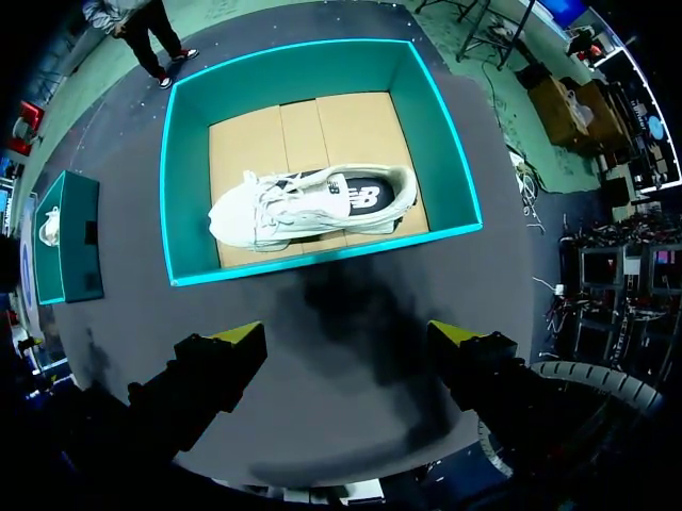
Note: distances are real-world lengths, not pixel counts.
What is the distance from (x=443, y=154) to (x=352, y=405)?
447 mm

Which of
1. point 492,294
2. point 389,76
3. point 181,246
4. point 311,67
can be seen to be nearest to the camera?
point 181,246

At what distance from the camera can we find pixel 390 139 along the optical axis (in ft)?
1.188

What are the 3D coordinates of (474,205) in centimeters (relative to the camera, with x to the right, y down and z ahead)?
(15.1, -4.6, 23.2)

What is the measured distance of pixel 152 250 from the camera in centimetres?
32.3

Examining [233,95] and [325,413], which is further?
[325,413]

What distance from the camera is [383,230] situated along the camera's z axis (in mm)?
322

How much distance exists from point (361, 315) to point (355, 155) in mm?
264

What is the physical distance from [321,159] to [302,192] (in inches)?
4.64

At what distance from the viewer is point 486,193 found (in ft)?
1.273

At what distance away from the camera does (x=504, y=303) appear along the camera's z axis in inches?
15.18

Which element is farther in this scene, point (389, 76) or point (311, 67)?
point (389, 76)

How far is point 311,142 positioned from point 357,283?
24.7cm

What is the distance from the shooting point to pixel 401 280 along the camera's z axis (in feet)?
1.194

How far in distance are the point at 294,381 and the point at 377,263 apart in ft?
0.843

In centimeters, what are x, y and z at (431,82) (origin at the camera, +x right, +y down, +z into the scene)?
(11.6, -22.2, 23.3)

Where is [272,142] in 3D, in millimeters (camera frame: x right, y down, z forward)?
(-126, -176, 343)

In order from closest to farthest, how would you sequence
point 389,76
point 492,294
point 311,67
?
1. point 311,67
2. point 389,76
3. point 492,294

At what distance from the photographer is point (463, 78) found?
0.397m

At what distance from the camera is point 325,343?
349 mm

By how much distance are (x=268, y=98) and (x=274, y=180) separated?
0.631 ft

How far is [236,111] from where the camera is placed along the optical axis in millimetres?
321
